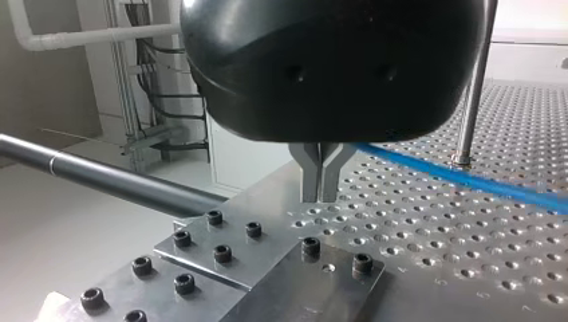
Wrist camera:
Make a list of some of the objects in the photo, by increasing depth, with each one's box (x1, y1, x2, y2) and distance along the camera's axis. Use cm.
black socket head screw: [80, 288, 106, 311], 18.8 cm
black socket head screw: [174, 274, 194, 295], 19.7 cm
metal plate: [222, 243, 384, 322], 19.7 cm
metal plate: [48, 258, 245, 322], 19.7 cm
black socket head screw: [352, 254, 374, 274], 20.6 cm
black socket head screw: [131, 256, 153, 276], 21.2 cm
black socket head screw: [301, 237, 320, 256], 21.9 cm
black socket head screw: [213, 246, 232, 263], 22.1 cm
metal plate: [157, 80, 568, 322], 23.3 cm
black socket head screw: [173, 231, 192, 248], 23.5 cm
black socket head screw: [245, 223, 261, 239], 24.5 cm
black socket head screw: [208, 211, 222, 225], 25.8 cm
metal post: [453, 0, 498, 165], 33.6 cm
black metal tube: [0, 134, 226, 217], 37.2 cm
white pipe: [8, 0, 181, 51], 149.0 cm
metal post: [104, 0, 145, 172], 190.9 cm

